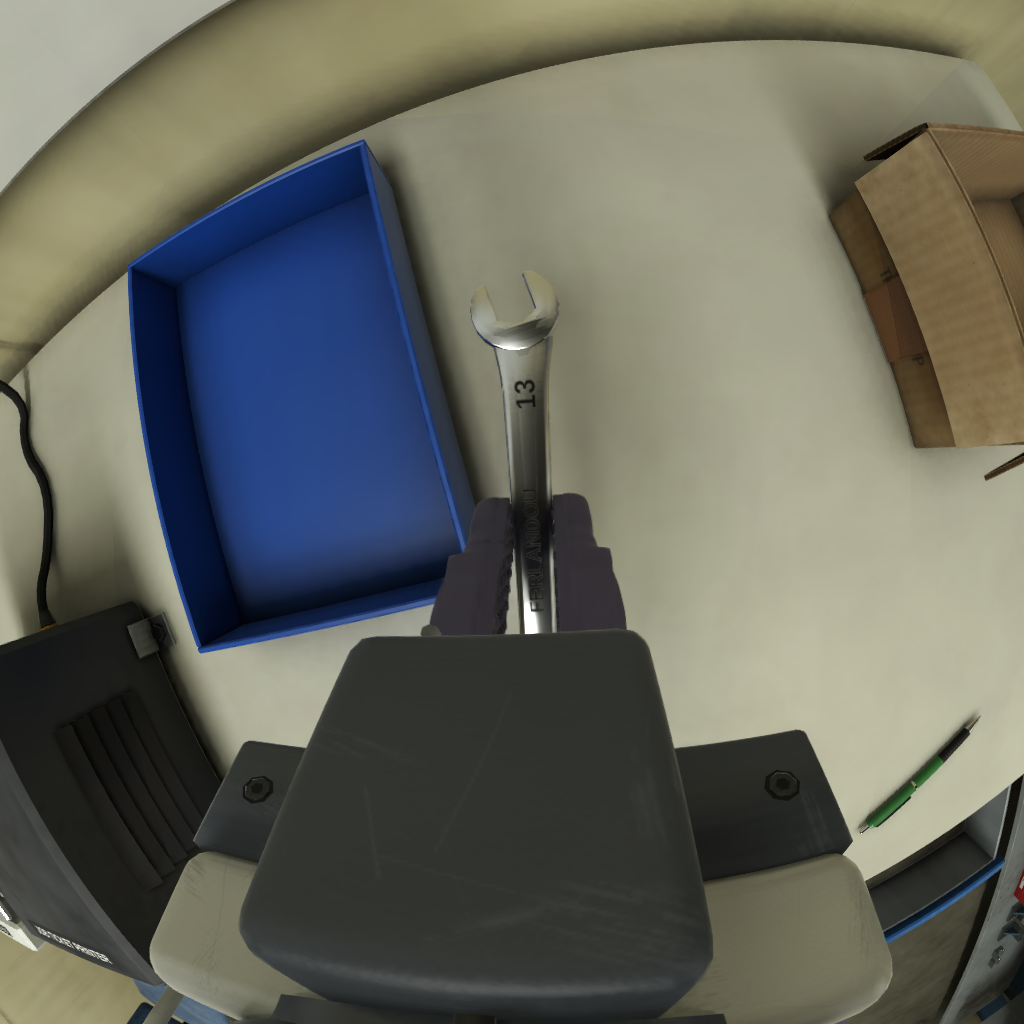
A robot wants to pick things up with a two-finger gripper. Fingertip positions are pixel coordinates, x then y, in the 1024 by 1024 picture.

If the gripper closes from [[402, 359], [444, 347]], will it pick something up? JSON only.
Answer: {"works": true}

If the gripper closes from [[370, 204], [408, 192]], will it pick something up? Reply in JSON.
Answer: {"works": false, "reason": "off_balance"}

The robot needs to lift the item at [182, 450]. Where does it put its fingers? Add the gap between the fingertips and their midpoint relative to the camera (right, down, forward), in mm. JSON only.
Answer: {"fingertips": [[398, 356], [446, 341]], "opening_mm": 27, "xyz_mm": [-48, -88, 262]}

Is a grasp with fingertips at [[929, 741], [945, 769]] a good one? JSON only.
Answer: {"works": true}

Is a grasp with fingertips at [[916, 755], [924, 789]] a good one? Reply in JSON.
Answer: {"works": true}

